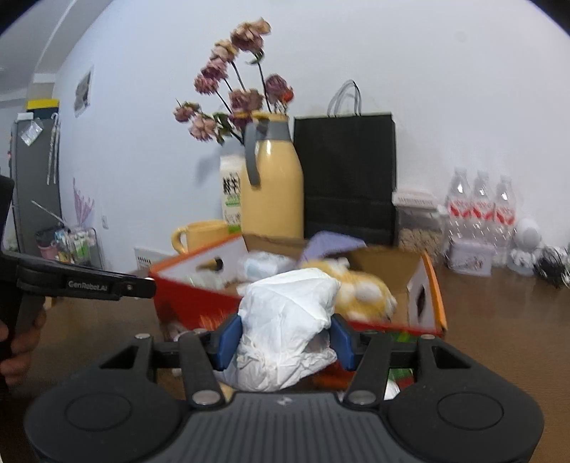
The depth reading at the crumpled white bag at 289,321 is 11.9 centimeters.
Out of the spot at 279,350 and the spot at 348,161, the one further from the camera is the spot at 348,161.
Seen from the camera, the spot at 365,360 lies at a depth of 7.5 centimeters.
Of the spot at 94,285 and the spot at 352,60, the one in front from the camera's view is the spot at 94,285.
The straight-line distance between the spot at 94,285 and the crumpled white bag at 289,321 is 12.8 centimeters.
